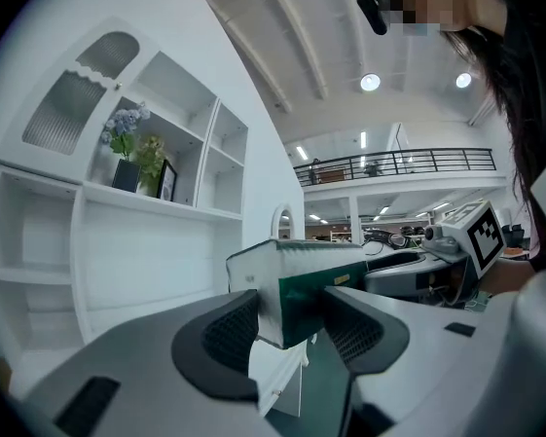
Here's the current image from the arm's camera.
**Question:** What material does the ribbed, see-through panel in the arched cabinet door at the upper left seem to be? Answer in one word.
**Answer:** Glass

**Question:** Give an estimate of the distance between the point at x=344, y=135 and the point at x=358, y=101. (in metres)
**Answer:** 1.37 m.

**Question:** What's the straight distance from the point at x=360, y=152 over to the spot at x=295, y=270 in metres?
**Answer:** 6.80 m.

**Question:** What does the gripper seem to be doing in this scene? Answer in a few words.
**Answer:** Holding a white and green object

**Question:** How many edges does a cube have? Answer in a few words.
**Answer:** Twelve edges

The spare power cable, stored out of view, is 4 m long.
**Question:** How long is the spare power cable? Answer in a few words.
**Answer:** 4 m

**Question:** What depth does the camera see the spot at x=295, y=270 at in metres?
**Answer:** 0.09 m.

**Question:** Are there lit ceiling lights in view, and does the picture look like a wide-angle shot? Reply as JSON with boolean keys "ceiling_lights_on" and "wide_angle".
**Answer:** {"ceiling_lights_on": true, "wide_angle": true}

